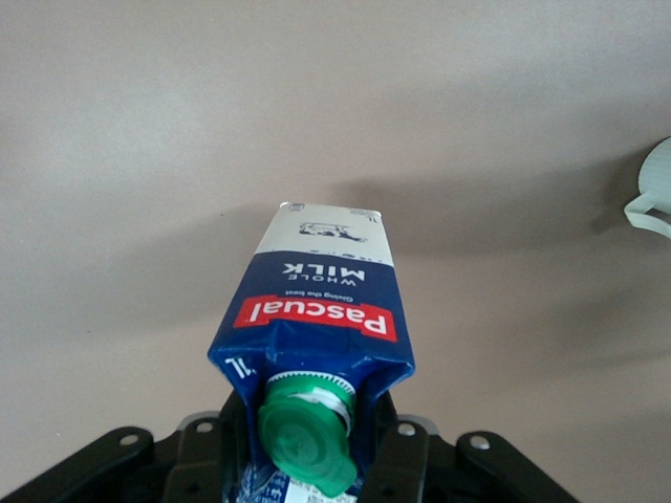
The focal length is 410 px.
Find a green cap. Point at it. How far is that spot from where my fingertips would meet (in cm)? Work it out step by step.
Where the fingertips would meet: pixel (313, 409), depth ~ 16.4 cm
Green cap: pixel (301, 432), depth ~ 12.3 cm
Forward = object depth - fingertip depth = 12.3 - 16.4 = -4.1 cm
Right of the fingertips ~ -0.1 cm
Down from the fingertips ~ -0.9 cm
Distance = sqrt(forward**2 + right**2 + down**2) = sqrt((-4.1)**2 + (-0.1)**2 + (-0.9)**2) = 4.2 cm
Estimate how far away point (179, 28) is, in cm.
35.1
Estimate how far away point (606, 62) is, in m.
0.368
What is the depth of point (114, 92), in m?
0.366
